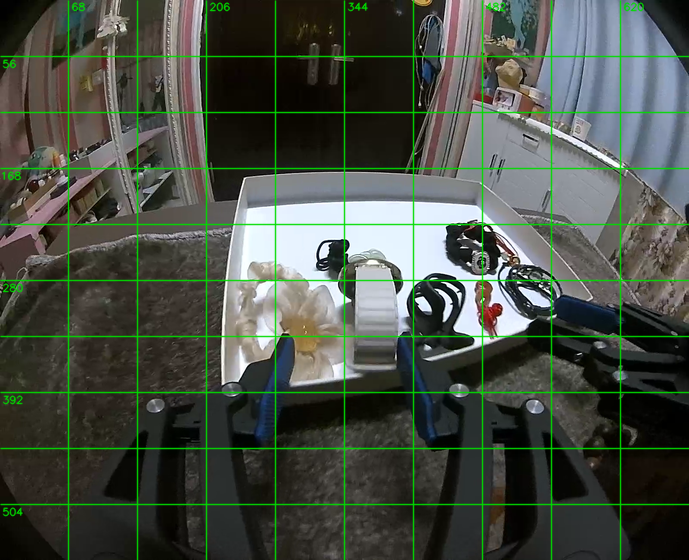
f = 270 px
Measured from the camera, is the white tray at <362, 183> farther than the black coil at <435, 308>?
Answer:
yep
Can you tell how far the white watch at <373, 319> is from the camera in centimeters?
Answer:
12.1cm
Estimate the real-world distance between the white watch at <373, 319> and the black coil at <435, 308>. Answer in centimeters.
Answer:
5.3cm
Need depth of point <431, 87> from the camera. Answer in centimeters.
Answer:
128.4cm
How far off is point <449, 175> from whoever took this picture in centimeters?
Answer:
146.4cm
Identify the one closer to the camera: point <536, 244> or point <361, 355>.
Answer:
point <361, 355>
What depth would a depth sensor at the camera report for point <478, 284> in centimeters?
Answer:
21.7cm
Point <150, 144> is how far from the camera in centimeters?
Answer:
135.4cm
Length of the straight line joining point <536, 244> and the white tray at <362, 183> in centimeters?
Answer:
22.4cm
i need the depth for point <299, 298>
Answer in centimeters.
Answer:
15.9cm
